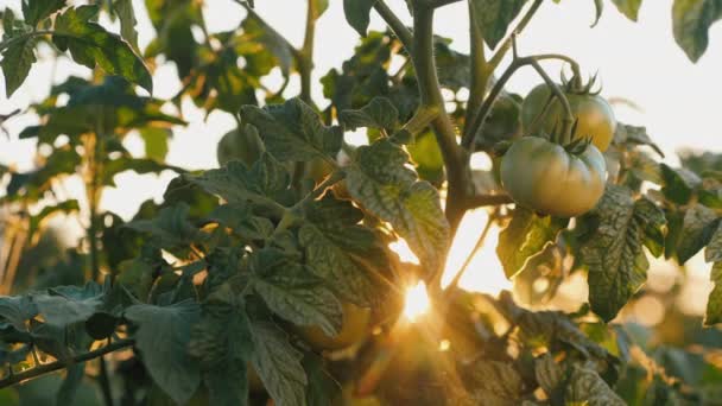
### how wide the green leaf at (615, 252) is? Give it in cm. A rough figure will do.
In reality, the green leaf at (615, 252) is 4 centimeters wide.

### Length of the green leaf at (615, 252)? Give it in cm. A rough figure will do.
A ruler laid along the green leaf at (615, 252) would read about 9 centimeters.

### Quick question, how long is the green tomato at (553, 177)? Give it in cm. A rough figure will do.
The longest measurement of the green tomato at (553, 177) is around 7 centimeters.

### Say the depth of the green leaf at (615, 252). Give it in cm. A rough figure will do.
From the viewpoint of this photo, the green leaf at (615, 252) is 87 centimeters away.

